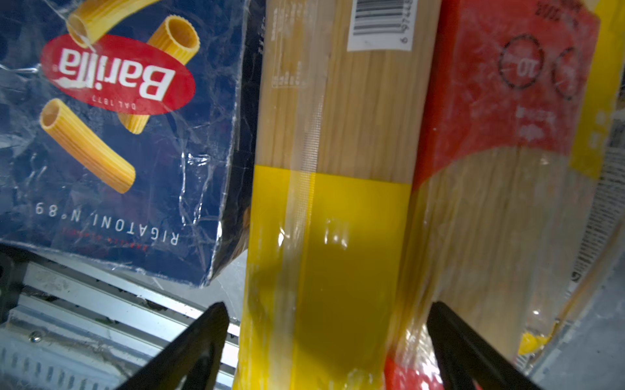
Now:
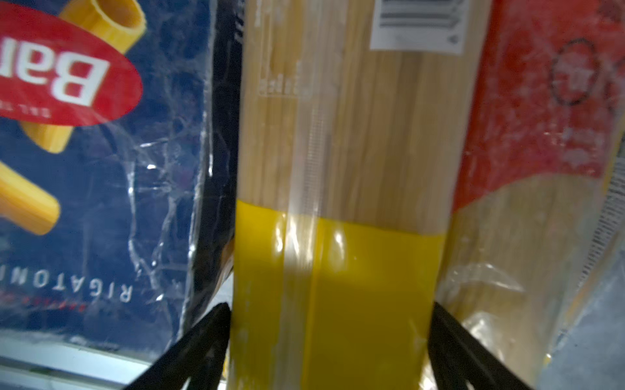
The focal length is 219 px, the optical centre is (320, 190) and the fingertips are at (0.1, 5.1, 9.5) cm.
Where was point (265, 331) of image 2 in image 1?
[271, 262]
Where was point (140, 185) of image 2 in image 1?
[189, 156]
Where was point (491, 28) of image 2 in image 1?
[444, 31]
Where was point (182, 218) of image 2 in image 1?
[217, 181]
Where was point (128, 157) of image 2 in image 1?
[183, 135]
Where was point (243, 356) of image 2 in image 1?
[255, 285]
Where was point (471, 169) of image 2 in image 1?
[437, 142]
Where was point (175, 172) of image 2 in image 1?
[213, 147]
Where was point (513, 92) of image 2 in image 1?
[468, 79]
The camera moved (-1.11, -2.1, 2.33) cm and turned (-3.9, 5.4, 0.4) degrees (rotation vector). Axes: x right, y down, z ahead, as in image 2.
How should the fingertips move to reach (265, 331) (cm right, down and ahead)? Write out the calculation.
Match in image 1: (271, 262)
Lens distortion: small
Corrected for the turn = (271, 262) rotated by (3.9, -5.4, -0.4) degrees = (250, 248)
Parallax in y = 248 − 331 = -83 px
Pixels from centre = 248 − 190 = 58 px
Depth = (focal length × move down − pixels from centre × move ahead) / parallax = (219 × (-2.1) − 58 × 2.33) / (-83) = (-459.9 − 135.14) / (-83) = -595.04 / (-83) = 7.2 cm
Right of the camera ≈ -1.8 cm
Down from the camera ≈ 4.3 cm
From the fingertips = (right, down, depth) − fingertips = (-1.8, 4.3, 7.2) − (0.1, 5.1, 9.5) = (-1.9, -0.8, -2.3) cm
Would the fingertips close on that exact spot? maybe
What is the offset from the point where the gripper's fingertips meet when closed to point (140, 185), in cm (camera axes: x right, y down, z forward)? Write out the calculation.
Match in image 1: (189, 156)
Lens distortion: small
Corrected for the turn = (189, 156) rotated by (3.9, -5.4, -0.4) degrees = (157, 139)
Parallax in y = 139 − 185 = -46 px
Pixels from centre = 139 − 190 = -51 px
Depth = (focal length × move down − pixels from centre × move ahead) / parallax = (219 × (-2.1) − (-51) × 2.33) / (-46) = (-459.9 − (-118.83)) / (-46) = -341.07 / (-46) = 7.4 cm
Right of the camera = (x − centre x) × depth / focal length = (140 − 320) × 7.4 / 219 = -6.1 cm
Down from the camera = (y − centre y) × depth / focal length = (185 − 190) × 7.4 / 219 = -0.2 cm
From the fingertips = (right, down, depth) − fingertips = (-6.1, -0.2, 7.4) − (0.1, 5.1, 9.5) = (-6.2, -5.3, -2.1) cm
Would the fingertips close on that exact spot? no
